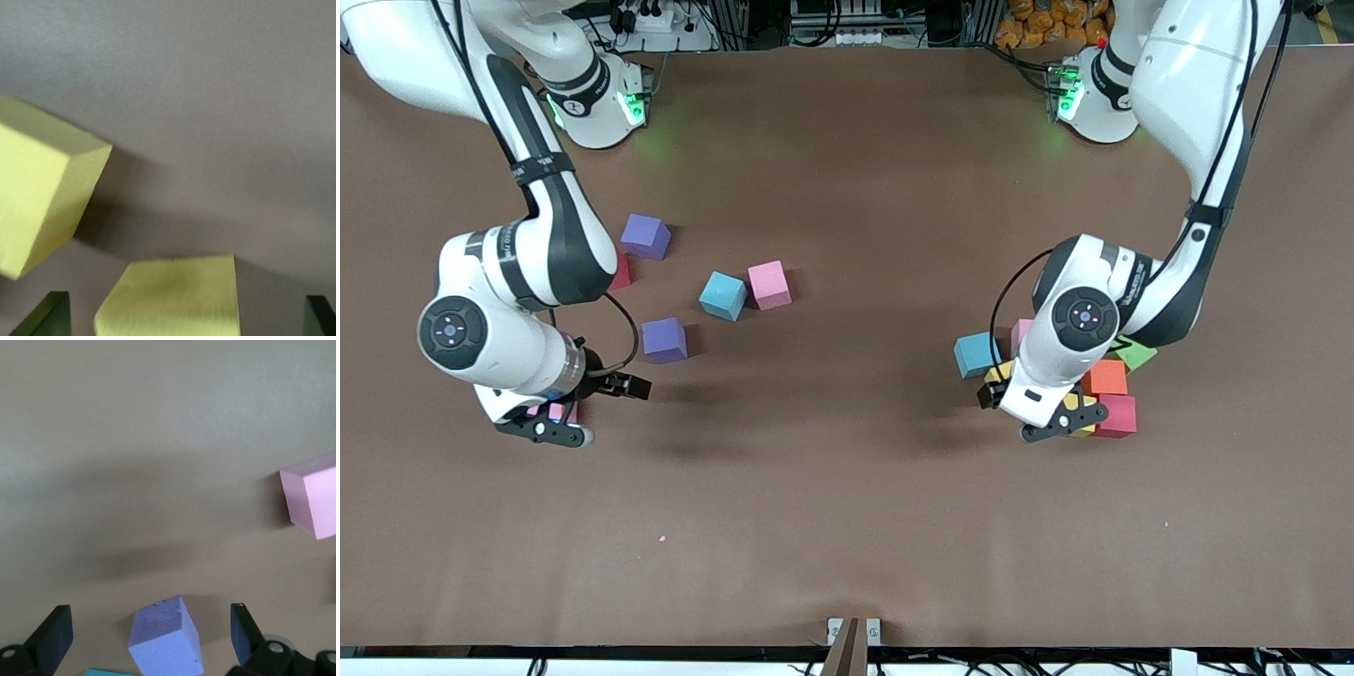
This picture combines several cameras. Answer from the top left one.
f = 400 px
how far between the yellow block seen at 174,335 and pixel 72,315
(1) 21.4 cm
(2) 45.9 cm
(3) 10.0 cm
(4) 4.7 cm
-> 3
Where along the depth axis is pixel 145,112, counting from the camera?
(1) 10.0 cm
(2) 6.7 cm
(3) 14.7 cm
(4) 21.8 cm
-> 4
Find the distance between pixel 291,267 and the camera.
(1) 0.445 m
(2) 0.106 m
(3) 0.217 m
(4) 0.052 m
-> 3
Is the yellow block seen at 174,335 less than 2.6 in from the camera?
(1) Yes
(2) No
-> 2
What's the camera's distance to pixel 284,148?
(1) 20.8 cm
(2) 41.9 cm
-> 1
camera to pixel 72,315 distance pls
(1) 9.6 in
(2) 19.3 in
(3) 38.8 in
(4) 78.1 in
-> 1
